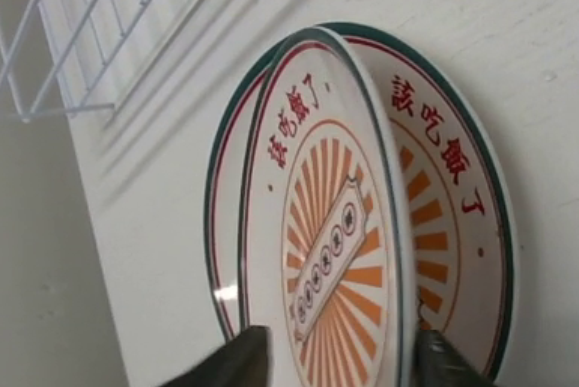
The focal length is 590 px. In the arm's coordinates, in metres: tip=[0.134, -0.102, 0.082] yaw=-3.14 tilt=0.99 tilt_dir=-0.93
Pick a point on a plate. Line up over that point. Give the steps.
Plate: pixel (328, 280)
Spot straight below the gripper: (456, 311)
Offset right in the image ~ -0.036 m
Offset up in the image ~ 0.009 m
Image right, in the arm's axes = (cos(yaw), sin(yaw)) = (cos(-3.14), sin(-3.14)) = (-1.000, -0.002)
Image up, in the arm's axes = (-sin(yaw), cos(yaw)) = (0.002, -1.000)
Move = offset right * image right + offset up * image up = -0.036 * (-1.000, -0.002) + 0.009 * (0.002, -1.000) = (0.036, -0.009) m
Target = tip + move = (0.134, -0.102) + (0.036, -0.009) = (0.170, -0.111) m
Length of the move = sqrt(0.036**2 + (-0.009)**2) = 0.037 m
Already lined up (within 0.02 m)? 0.037 >= 0.02, so no
